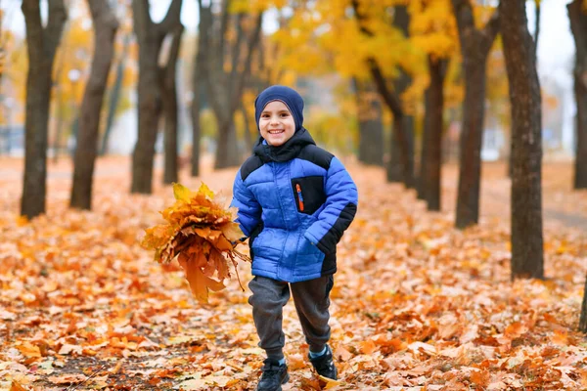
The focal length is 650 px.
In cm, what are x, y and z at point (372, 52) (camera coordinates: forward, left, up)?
(1543, -187, 340)

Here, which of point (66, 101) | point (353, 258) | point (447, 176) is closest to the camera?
point (353, 258)

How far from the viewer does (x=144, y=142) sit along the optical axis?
1564 cm

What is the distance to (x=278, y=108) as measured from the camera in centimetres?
379

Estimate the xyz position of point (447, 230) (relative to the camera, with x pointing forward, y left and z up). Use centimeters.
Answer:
(1113, -264, -59)

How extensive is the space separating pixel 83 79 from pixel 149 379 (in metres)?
41.6

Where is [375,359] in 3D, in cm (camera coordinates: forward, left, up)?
(433, -54, -109)

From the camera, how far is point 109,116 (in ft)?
135

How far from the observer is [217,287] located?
150 inches

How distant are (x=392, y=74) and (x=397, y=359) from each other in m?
14.9

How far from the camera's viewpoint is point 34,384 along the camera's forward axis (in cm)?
398

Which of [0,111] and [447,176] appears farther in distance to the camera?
[447,176]

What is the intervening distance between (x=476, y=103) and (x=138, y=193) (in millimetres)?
8629

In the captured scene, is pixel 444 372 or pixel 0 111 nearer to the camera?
pixel 444 372

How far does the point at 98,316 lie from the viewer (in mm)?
5656

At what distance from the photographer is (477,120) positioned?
10.8m

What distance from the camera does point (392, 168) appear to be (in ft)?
76.1

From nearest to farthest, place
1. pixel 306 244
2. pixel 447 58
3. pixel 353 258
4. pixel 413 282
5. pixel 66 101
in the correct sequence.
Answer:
pixel 306 244, pixel 413 282, pixel 353 258, pixel 447 58, pixel 66 101

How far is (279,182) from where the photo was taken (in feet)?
12.3

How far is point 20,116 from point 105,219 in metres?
38.0

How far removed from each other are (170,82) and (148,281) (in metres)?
12.2

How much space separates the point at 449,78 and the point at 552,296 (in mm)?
24381

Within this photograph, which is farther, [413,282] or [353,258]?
[353,258]
